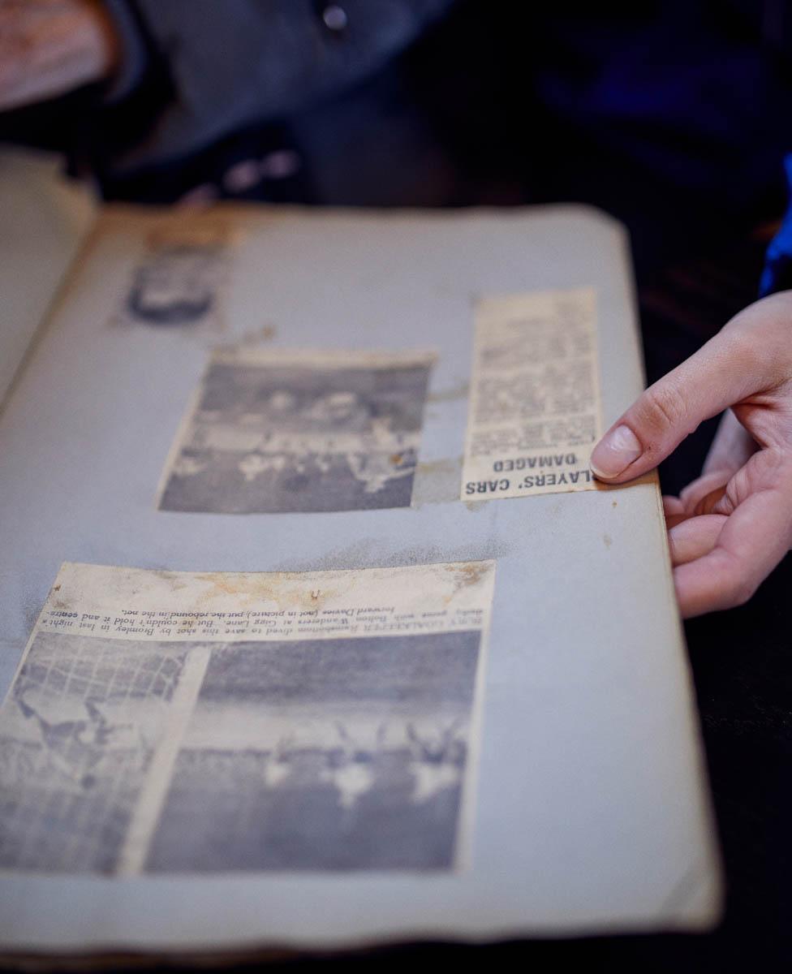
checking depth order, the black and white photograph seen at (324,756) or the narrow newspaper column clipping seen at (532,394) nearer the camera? black and white photograph
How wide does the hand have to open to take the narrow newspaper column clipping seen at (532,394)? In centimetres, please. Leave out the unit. 4
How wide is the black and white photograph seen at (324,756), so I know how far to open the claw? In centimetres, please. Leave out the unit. 9
